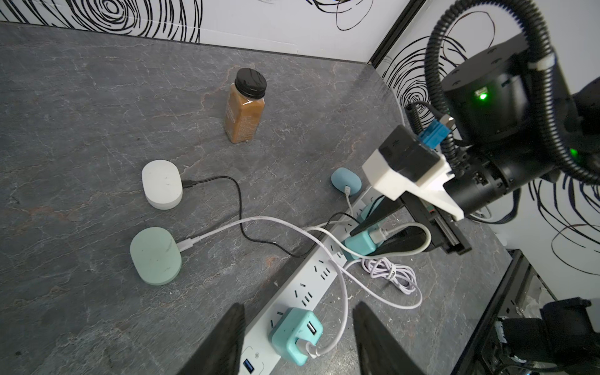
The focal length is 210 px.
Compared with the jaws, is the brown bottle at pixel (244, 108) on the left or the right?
left

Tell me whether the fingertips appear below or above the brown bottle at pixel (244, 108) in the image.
below

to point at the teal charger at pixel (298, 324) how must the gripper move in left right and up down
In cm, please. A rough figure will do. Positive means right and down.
(0, 11)

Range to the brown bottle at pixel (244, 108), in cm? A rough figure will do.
30

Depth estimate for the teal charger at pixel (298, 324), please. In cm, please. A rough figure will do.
20

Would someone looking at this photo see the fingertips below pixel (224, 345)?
no

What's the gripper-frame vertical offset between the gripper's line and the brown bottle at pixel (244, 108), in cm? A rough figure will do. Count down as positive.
-5

